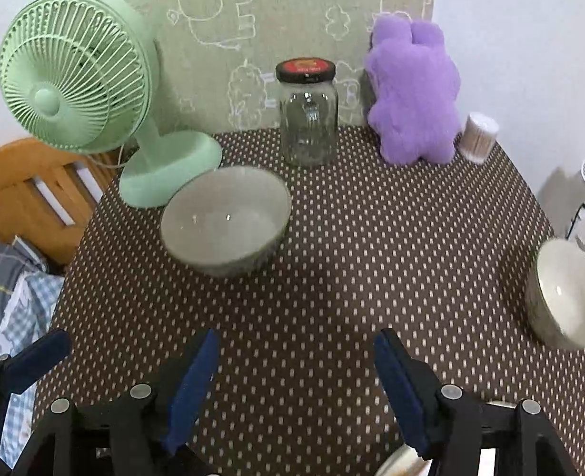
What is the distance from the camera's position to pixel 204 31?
0.34 meters

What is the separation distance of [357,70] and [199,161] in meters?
0.28

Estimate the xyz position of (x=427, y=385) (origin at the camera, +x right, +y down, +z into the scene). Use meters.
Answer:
(0.042, 0.045, 0.075)

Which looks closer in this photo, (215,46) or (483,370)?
(483,370)

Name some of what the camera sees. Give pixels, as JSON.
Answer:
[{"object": "small white bowl", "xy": [568, 298]}]

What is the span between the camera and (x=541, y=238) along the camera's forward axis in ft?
0.98

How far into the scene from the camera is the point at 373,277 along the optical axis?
28.7cm

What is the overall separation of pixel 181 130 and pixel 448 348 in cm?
50.9

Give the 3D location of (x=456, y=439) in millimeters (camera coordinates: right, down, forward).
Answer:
(41, 49, 51)

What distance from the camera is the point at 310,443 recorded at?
19.4 centimetres

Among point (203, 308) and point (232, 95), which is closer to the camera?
point (203, 308)

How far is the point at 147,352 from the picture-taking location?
249 millimetres

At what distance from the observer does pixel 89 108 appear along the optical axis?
8.30 inches

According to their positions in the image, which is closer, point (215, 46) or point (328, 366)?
point (328, 366)

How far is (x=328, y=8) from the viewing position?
0.32 m

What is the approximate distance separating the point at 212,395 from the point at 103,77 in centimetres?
30.0

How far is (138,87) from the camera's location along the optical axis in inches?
8.82

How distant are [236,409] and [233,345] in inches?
2.37
